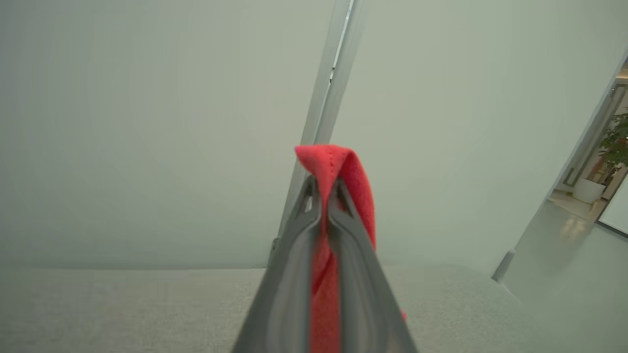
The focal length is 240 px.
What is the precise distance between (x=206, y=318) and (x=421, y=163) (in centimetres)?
66.8

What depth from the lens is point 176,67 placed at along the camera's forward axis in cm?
46.8

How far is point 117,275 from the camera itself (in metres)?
0.312

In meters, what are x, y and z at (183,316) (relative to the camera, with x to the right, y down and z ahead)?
(-0.153, 0.175, 0.276)

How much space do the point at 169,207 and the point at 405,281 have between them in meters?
0.550

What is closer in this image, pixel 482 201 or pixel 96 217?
pixel 96 217

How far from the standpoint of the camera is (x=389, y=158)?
0.690 metres

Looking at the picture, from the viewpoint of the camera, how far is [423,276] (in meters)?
0.514

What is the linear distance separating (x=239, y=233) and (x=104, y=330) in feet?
1.339

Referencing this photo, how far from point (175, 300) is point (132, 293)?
0.054 m

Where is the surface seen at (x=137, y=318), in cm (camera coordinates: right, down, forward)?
(-19.6, 16.8, 25.7)

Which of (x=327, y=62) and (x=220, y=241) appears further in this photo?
(x=220, y=241)

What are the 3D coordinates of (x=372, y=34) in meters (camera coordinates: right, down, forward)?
(0.135, -0.310, 0.550)

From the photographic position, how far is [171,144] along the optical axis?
51.4 cm

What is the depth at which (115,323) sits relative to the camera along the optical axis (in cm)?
24.4

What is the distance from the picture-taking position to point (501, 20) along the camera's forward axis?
625mm

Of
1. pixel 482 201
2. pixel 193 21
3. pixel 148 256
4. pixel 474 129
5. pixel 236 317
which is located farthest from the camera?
pixel 482 201

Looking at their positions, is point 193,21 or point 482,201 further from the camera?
point 482,201

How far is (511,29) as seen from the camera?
64.4 cm

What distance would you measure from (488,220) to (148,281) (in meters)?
1.093

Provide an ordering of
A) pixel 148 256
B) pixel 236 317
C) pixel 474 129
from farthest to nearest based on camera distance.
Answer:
1. pixel 474 129
2. pixel 148 256
3. pixel 236 317

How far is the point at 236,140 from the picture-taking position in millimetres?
550

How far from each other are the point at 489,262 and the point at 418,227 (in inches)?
20.06
